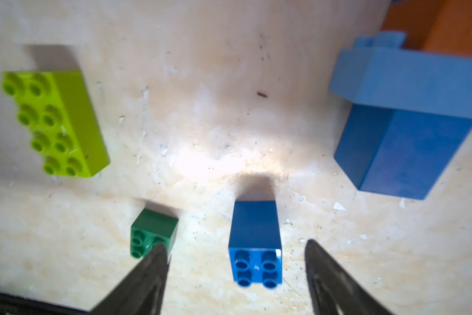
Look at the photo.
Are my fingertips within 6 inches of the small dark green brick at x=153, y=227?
Yep.
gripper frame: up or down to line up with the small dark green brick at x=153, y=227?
Down.
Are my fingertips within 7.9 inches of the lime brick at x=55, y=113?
Yep.
